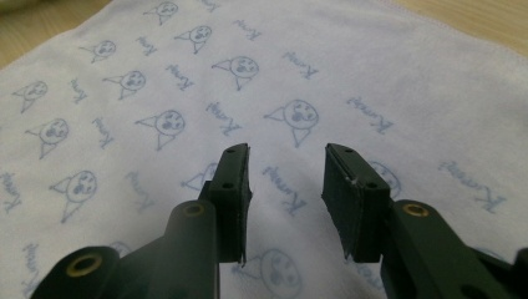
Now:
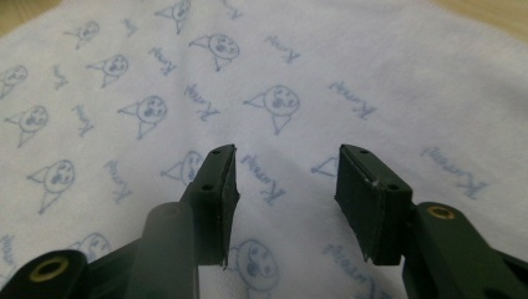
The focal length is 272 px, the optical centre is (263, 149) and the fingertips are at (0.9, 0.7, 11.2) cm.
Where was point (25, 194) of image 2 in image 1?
[47, 204]
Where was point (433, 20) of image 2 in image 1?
[446, 39]
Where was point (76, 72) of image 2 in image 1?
[94, 87]
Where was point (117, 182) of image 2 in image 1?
[139, 193]
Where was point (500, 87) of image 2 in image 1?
[514, 104]
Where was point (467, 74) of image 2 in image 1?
[481, 91]
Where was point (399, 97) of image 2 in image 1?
[415, 113]
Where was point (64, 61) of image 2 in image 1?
[81, 76]
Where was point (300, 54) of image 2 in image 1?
[318, 70]
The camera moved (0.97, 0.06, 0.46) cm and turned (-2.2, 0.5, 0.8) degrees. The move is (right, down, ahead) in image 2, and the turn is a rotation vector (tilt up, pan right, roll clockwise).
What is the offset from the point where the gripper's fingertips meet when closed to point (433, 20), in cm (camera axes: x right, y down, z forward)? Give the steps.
Same point in image 1: (446, 39)
Lens distortion: small
With the camera's turn undone = (446, 39) rotated by (2.2, -0.5, -0.8) degrees = (444, 25)
Disparity in x = 444 − 433 = 11 px
Pixels from centre = 444 − 263 = 181 px
Depth = (focal length × move right − pixels from centre × move ahead) / disparity = (272 × 0.97 − 181 × 0.46) / 11 = (263.84 − 83.26) / 11 = 180.58 / 11 = 16.4 cm
Right of the camera ≈ 10.4 cm
Down from the camera ≈ -7.9 cm
From the fingertips = (right, down, depth) − fingertips = (10.4, -7.9, 16.4) − (0.9, 0.7, 11.2) = (9.5, -8.6, 5.2) cm
Between the fingers? no
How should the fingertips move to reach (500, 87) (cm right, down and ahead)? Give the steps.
Same point in image 1: (514, 104)
Lens distortion: small
With the camera's turn undone = (514, 104) rotated by (2.2, -0.5, -0.8) degrees = (511, 90)
Disparity in x = 511 − 500 = 11 px
Pixels from centre = 511 − 263 = 248 px
Depth = (focal length × move right − pixels from centre × move ahead) / disparity = (272 × 0.97 − 248 × 0.46) / 11 = (263.84 − 114.08) / 11 = 149.76 / 11 = 13.6 cm
Right of the camera ≈ 12.0 cm
Down from the camera ≈ -3.1 cm
From the fingertips = (right, down, depth) − fingertips = (12.0, -3.1, 13.6) − (0.9, 0.7, 11.2) = (11.1, -3.8, 2.4) cm
Between the fingers? no
